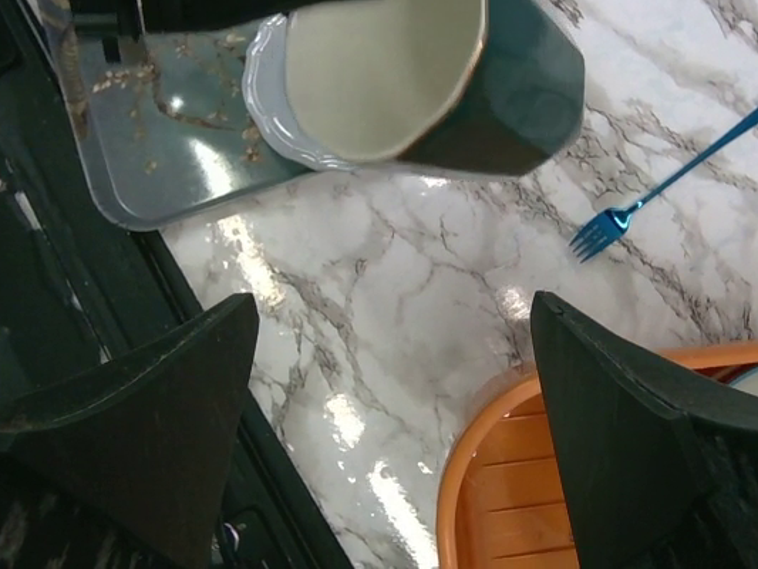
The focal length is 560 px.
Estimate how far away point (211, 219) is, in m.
0.45
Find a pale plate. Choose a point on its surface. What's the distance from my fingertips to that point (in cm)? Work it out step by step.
Where the fingertips would meet: pixel (391, 304), depth ≈ 14.9 cm
Pale plate: pixel (270, 110), depth ≈ 42.9 cm
Ahead = object depth - fingertip depth = 42.9 - 14.9 = 28.0 cm
Right of the fingertips ≈ -10.5 cm
Down from the fingertips ≈ -11.2 cm
Distance = sqrt(ahead^2 + right^2 + down^2) = sqrt(28.0^2 + (-10.5)^2 + (-11.2)^2) = 31.9 cm
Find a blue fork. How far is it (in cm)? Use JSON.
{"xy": [607, 226], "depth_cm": 43.5}
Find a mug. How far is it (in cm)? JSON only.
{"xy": [450, 71], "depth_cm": 16.8}
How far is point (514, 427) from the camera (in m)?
0.41
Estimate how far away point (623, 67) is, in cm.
45.0
